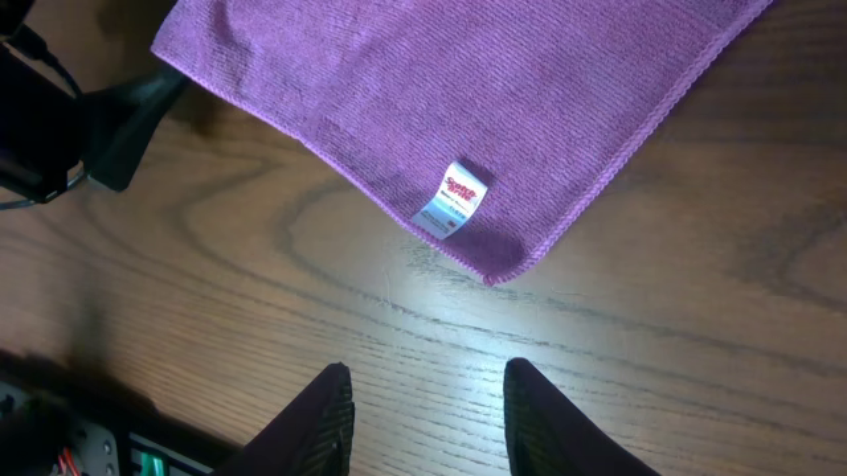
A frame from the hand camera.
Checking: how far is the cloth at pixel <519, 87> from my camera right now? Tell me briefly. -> Roughly 18.7 centimetres from the viewpoint.
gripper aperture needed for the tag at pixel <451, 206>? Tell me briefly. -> Around 1.9 centimetres, I'd say.
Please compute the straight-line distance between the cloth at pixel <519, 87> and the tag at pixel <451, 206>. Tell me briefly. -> Around 6.1 centimetres, point to point.
